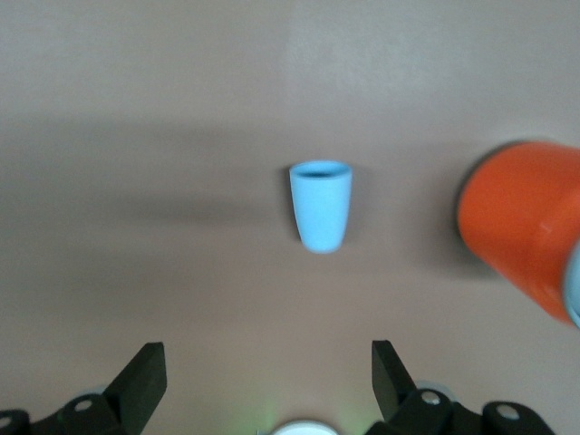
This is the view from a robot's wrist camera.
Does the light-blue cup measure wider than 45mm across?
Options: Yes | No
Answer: Yes
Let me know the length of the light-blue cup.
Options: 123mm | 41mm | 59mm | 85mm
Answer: 123mm
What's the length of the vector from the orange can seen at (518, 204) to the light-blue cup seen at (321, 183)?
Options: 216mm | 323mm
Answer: 216mm
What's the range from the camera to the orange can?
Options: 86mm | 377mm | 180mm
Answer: 377mm
